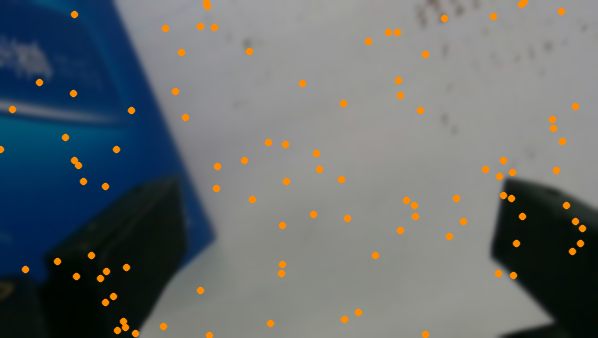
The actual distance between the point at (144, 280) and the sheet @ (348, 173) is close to 18.1 cm.
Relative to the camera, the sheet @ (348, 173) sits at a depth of 24.2 cm.
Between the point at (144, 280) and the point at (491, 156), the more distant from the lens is the point at (491, 156).
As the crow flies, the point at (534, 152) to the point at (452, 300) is 11.8 cm.
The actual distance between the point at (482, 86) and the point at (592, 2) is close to 7.9 cm.
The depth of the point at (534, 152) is 22.4 cm.
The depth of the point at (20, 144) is 13.7 cm.
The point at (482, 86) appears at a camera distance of 22.2 cm.
